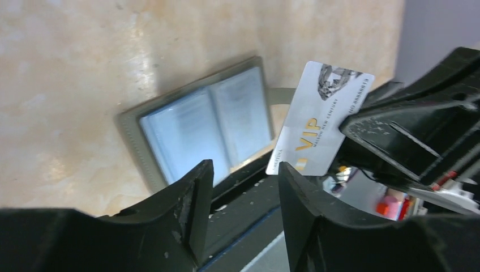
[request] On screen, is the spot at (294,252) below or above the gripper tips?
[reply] Below
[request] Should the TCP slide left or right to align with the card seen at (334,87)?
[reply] Right
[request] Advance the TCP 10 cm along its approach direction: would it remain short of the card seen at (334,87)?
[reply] No
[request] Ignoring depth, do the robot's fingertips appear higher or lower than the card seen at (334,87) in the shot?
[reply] Lower
